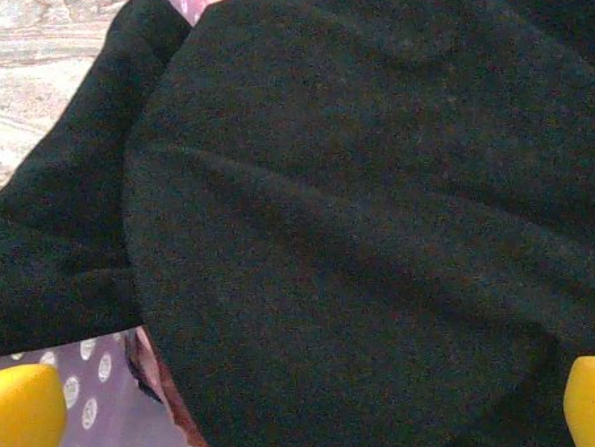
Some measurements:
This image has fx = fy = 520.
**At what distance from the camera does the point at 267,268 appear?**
0.135 metres

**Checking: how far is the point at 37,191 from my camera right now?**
0.133 metres

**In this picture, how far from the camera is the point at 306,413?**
0.119 metres

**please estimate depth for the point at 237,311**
0.130 metres

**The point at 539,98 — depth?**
0.156 metres

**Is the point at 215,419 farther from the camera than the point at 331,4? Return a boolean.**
False

